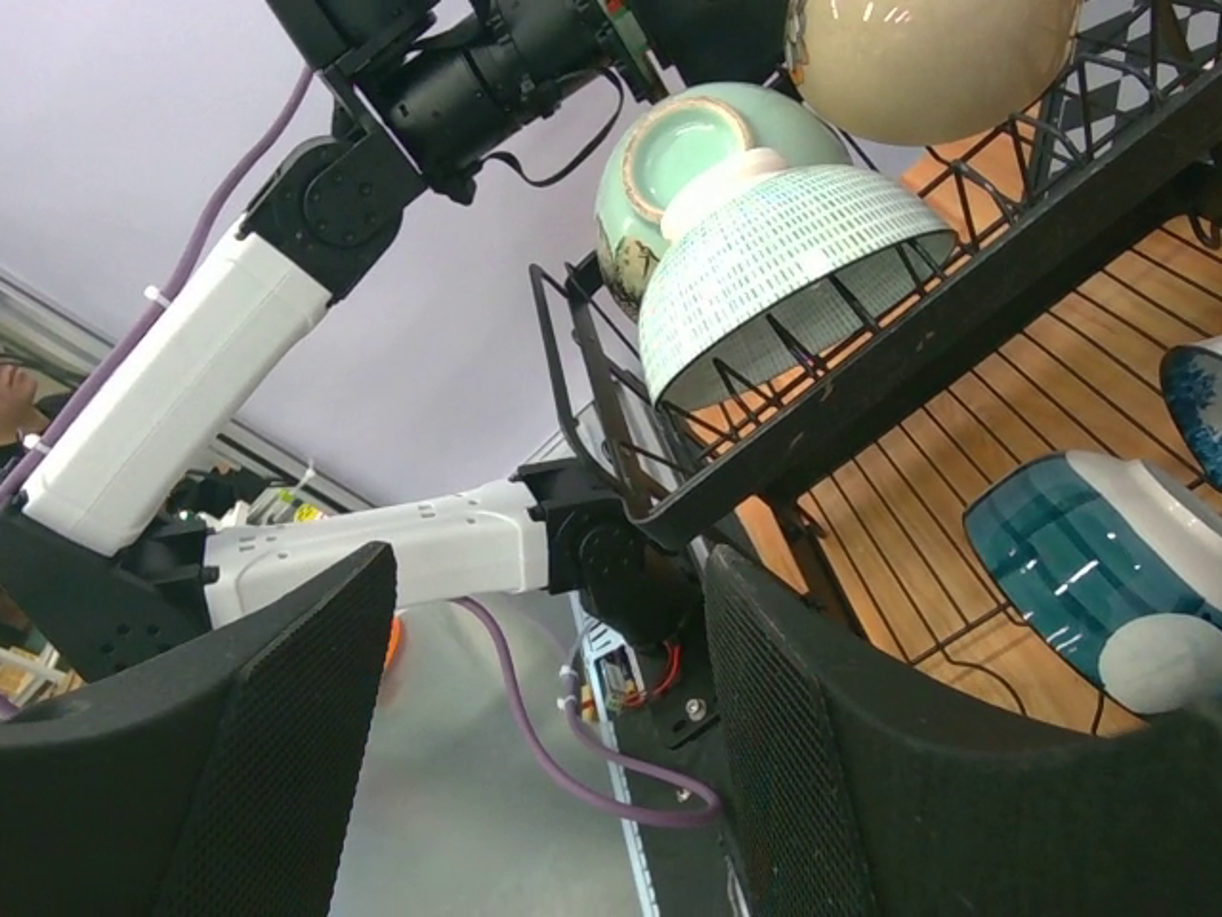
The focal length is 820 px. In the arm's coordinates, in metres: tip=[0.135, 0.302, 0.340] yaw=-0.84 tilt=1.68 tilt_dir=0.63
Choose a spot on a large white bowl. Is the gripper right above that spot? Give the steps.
Large white bowl: pixel (821, 224)
Spot straight below the gripper: below the image
Gap right in the image ~ 0.062 m
Gap up in the image ~ 0.118 m
Image right, in the arm's axes = (cos(yaw), sin(yaw)) = (cos(-0.84), sin(-0.84)) = (0.667, -0.745)
Image up, in the arm's axes = (-sin(yaw), cos(yaw)) = (0.745, 0.667)
Move = gap right * image right + gap up * image up = 0.062 * (0.667, -0.745) + 0.118 * (0.745, 0.667) = (0.129, 0.033) m
Target = tip + move = (0.135, 0.302) + (0.129, 0.033) = (0.264, 0.335) m
Length of the move = sqrt(0.129**2 + 0.033**2) = 0.133 m
Lined up (within 0.02 m)? 0.133 >= 0.02, so no
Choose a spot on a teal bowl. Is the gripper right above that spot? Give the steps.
Teal bowl: pixel (720, 119)
Spot straight below the gripper: below the image
Gap right in the image ~ 0.047 m
Gap up in the image ~ 0.224 m
Image right, in the arm's axes = (cos(yaw), sin(yaw)) = (cos(-0.84), sin(-0.84)) = (0.667, -0.745)
Image up, in the arm's axes = (-sin(yaw), cos(yaw)) = (0.745, 0.667)
Move = gap right * image right + gap up * image up = 0.047 * (0.667, -0.745) + 0.224 * (0.745, 0.667) = (0.198, 0.114) m
Target = tip + move = (0.135, 0.302) + (0.198, 0.114) = (0.333, 0.416) m
Length of the move = sqrt(0.198**2 + 0.114**2) = 0.228 m
Lined up (within 0.02 m)? 0.228 >= 0.02, so no
